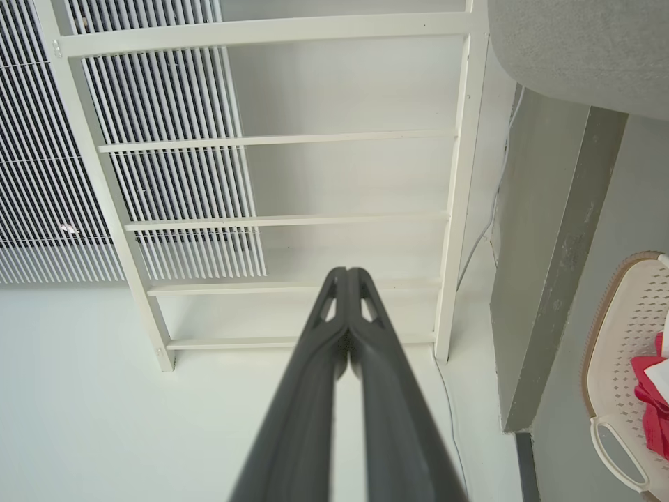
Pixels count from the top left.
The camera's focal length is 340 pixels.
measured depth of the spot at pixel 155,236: 977mm
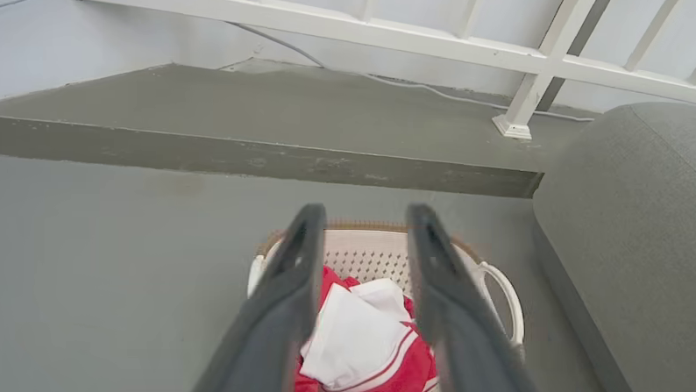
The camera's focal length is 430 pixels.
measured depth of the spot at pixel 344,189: 801mm
